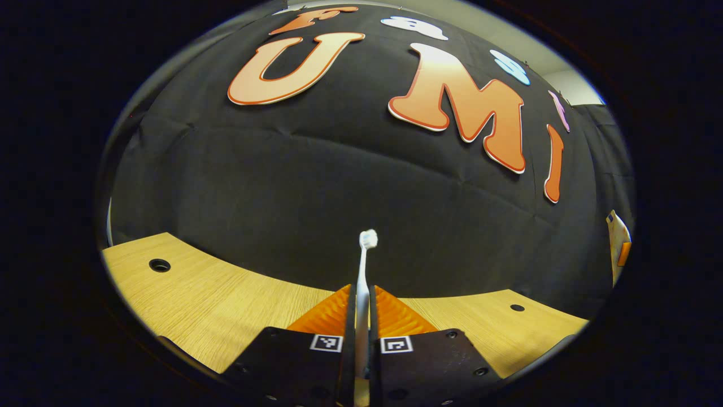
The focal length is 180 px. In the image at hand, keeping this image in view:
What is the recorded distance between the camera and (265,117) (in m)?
0.264

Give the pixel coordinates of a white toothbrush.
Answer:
[364,265]

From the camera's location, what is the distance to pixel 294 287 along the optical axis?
1.053 ft

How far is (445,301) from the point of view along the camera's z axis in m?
0.372

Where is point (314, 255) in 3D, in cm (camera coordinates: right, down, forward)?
(-9.0, 10.0, 32.5)

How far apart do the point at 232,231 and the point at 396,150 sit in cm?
36.8

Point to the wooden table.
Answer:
(214,299)

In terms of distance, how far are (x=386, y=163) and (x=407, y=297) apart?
0.340m

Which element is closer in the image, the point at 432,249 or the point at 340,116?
the point at 340,116

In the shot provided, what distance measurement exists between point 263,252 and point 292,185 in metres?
0.164

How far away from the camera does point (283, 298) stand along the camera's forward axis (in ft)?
0.896

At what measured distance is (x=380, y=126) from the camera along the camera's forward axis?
0.952 feet

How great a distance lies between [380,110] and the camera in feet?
0.930

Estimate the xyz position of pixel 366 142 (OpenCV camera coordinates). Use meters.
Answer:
(0.007, -0.131, 0.294)

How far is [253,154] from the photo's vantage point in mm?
276

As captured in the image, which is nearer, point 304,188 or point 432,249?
point 304,188

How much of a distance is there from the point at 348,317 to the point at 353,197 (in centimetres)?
24.5

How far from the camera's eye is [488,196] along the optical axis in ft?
1.129
